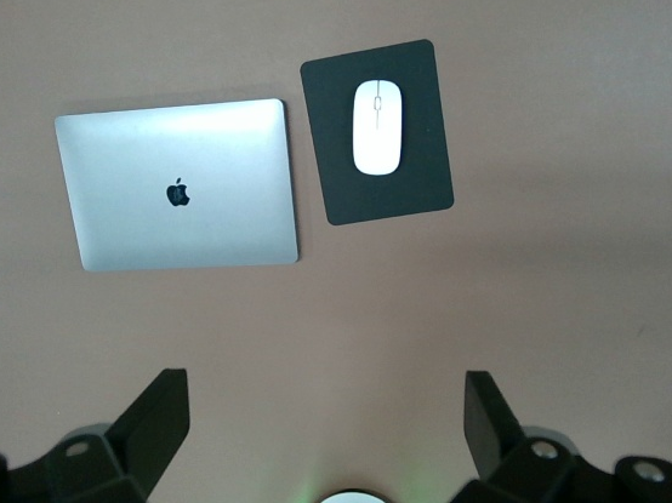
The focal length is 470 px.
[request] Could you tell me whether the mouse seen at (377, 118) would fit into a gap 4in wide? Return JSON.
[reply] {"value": true}
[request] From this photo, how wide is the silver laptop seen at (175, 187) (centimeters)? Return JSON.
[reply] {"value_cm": 20.8}
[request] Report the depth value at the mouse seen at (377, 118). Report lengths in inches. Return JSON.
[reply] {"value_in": 22.2}
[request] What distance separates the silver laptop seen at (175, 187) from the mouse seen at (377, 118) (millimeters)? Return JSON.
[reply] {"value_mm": 276}
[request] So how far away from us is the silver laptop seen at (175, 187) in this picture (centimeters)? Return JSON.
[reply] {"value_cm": 60.9}
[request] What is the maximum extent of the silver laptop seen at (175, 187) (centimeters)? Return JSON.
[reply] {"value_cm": 30.1}
